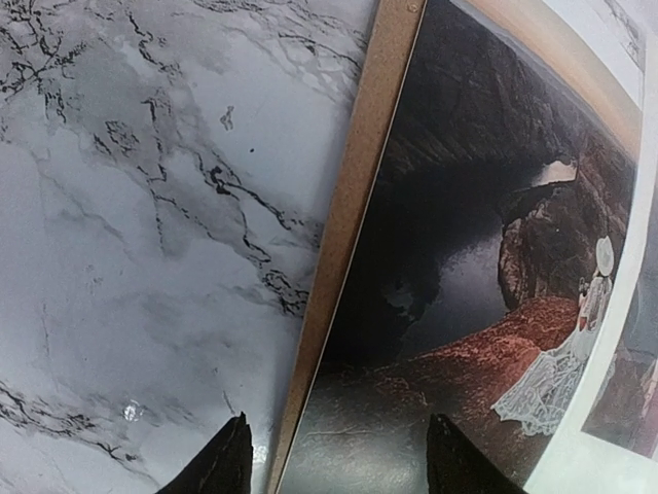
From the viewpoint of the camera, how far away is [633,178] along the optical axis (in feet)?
0.577

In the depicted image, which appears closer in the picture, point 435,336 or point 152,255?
point 152,255

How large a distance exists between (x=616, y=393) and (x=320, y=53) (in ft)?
0.904

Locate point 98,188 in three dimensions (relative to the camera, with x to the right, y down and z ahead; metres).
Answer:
(-0.074, -0.020, 0.089)

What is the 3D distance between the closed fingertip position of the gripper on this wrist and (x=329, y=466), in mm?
35

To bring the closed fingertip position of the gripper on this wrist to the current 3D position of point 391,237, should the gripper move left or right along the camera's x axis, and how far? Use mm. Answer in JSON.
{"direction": "right", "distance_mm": 18}

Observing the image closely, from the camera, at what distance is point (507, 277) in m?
0.133

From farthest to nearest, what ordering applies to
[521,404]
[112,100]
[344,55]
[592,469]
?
[592,469] → [521,404] → [344,55] → [112,100]

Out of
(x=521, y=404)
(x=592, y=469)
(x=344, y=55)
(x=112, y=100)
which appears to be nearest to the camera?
(x=112, y=100)

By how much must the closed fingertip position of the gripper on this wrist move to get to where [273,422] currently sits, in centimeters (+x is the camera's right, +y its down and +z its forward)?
(-2.2, 0.5, 1.5)

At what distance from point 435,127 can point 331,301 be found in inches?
2.92

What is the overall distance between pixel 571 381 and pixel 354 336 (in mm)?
140

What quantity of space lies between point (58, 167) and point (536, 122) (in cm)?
19.6

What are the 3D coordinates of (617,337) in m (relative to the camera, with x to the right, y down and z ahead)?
(0.183, 0.054, 0.170)

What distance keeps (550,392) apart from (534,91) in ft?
0.506

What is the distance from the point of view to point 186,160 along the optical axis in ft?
0.321

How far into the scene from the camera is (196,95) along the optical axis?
9.7 centimetres

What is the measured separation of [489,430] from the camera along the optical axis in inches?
5.31

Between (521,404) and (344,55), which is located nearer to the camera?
(344,55)

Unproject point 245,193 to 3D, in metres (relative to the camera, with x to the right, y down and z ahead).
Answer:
(-0.028, -0.018, 0.104)

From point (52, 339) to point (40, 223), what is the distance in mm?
38

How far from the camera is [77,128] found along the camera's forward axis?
0.086 meters

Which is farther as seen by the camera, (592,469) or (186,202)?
(592,469)

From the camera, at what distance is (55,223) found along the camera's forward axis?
8.5 cm

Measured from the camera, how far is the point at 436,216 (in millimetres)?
121

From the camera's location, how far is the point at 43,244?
0.275 ft

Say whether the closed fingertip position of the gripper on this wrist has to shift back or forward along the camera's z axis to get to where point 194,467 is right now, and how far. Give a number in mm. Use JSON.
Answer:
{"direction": "back", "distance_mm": 29}
